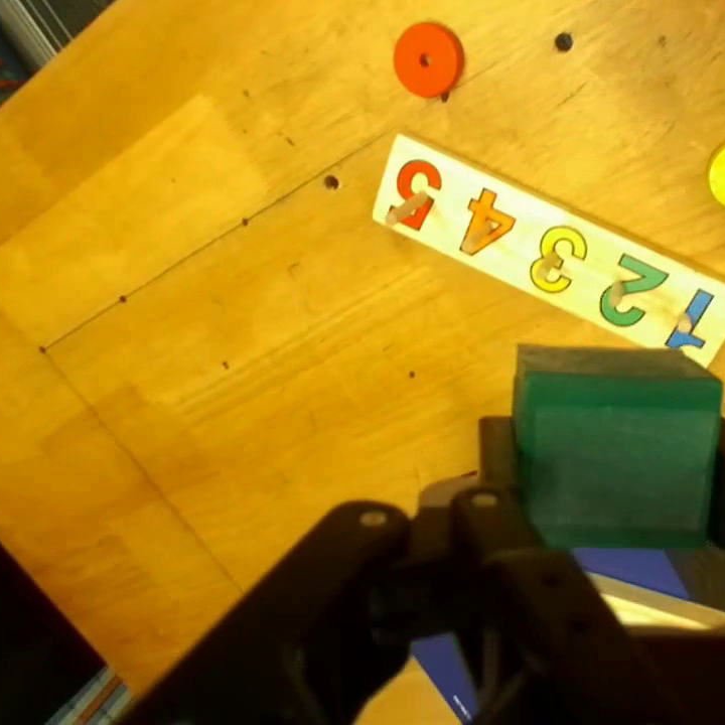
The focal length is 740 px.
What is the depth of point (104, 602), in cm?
70.0
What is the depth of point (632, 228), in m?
0.412
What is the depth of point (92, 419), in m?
0.593
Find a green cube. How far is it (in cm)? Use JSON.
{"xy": [614, 406], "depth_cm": 14.7}
